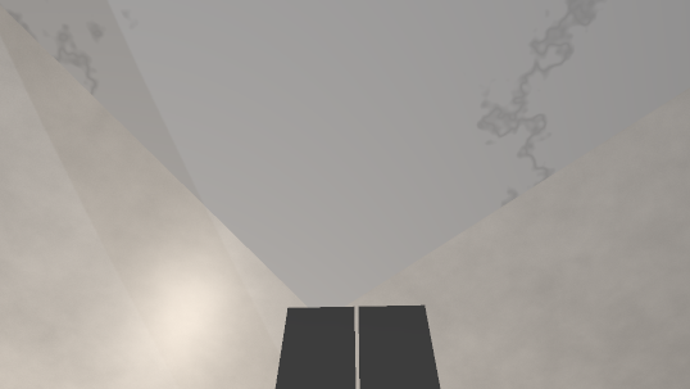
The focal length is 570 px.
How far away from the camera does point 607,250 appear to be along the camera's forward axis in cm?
45.0

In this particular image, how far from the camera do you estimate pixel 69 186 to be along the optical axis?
16.78 inches

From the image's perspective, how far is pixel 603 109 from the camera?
39.7cm

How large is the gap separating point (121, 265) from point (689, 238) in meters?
0.450

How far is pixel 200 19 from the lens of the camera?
1.220 ft

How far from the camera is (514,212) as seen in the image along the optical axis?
435mm

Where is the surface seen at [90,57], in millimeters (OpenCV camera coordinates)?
(-167, -90, 383)

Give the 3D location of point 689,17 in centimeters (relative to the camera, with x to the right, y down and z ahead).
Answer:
(22.5, -11.6, 36.9)

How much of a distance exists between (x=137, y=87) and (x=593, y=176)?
13.02 inches

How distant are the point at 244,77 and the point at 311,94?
46 mm

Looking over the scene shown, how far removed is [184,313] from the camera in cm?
47.9

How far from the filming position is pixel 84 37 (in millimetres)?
377

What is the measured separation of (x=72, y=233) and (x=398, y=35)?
0.285 metres

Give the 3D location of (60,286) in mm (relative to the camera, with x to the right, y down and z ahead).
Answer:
(-227, 74, 466)

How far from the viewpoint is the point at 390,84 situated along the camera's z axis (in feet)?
1.279

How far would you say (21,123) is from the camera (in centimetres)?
40.5
